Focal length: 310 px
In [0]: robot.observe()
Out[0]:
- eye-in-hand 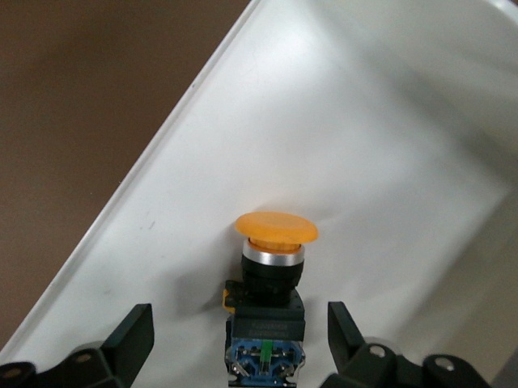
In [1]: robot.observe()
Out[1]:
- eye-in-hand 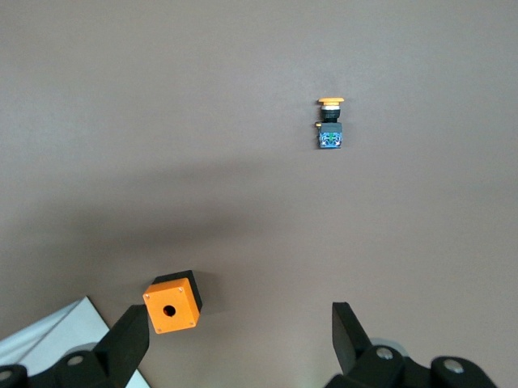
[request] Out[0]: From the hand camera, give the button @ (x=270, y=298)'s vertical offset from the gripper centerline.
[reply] Up 0.016m
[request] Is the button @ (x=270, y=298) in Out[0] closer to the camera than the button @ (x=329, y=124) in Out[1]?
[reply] Yep
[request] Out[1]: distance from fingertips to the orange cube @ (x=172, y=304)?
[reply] 0.404m
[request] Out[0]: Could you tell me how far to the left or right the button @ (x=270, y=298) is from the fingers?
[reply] Right 0.015m
